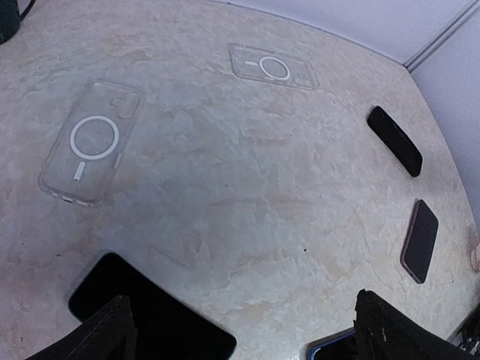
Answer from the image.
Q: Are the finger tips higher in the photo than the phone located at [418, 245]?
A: no
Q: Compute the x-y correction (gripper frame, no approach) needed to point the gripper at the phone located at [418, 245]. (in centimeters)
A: 29.1 cm right, 16.6 cm down
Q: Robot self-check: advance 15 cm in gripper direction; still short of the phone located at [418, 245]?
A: yes
